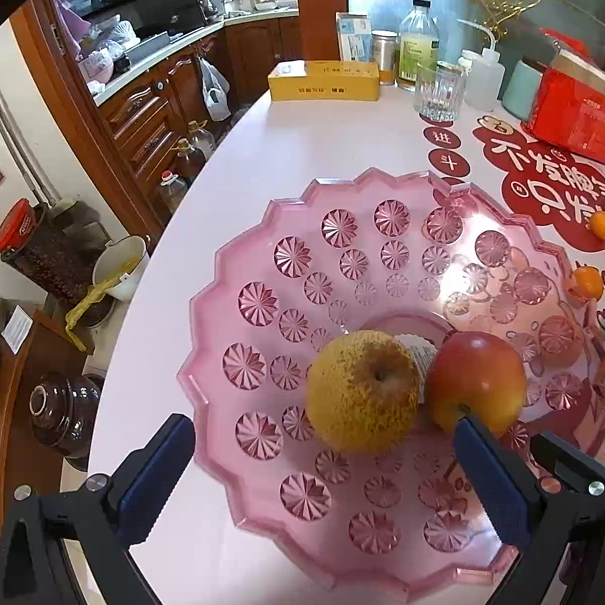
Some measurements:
the yellow-brown pear near (363, 392) width across:
61 millimetres
the yellow box near (325, 80)/the red apple near (476, 381) farther from lens:
the yellow box
the yellow-brown pear near (363, 392) depth value:
150 millimetres
